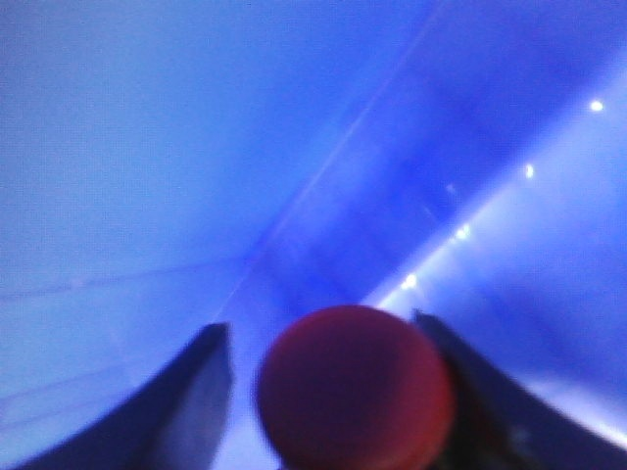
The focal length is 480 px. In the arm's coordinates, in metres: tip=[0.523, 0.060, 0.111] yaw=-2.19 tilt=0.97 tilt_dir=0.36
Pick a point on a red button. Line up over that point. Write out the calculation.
Red button: pixel (355, 386)
Spot straight below the gripper: (322, 356)
Offset right in the picture ≈ 0.022 m
Offset up in the picture ≈ -0.002 m
Picture right, in the arm's axes = (cos(yaw), sin(yaw)) = (cos(-2.19), sin(-2.19)) = (-0.580, -0.814)
Picture up, in the arm's axes = (-sin(yaw), cos(yaw)) = (0.814, -0.580)
Move = offset right × picture right + offset up × picture up = 0.022 × (-0.580, -0.814) + (-0.002) × (0.814, -0.580) = (-0.014, -0.017) m
Target = tip + move = (0.523, 0.060) + (-0.014, -0.017) = (0.509, 0.043) m
Distance to move = √((-0.014)² + (-0.017)²) = 0.022 m
Lined up already (within 0.02 m)? 0.022 ≥ 0.02, so no
